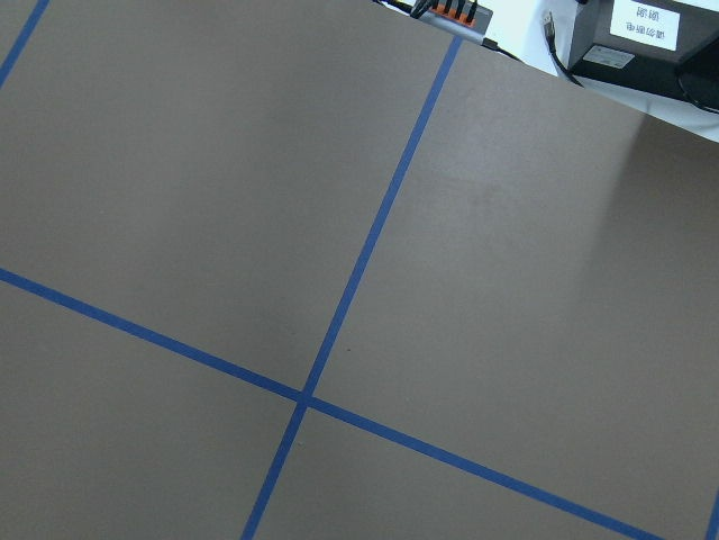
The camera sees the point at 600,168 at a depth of 20.9 inches.
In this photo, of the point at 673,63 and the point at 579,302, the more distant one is the point at 673,63.
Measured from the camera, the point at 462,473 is 18.8 inches away.
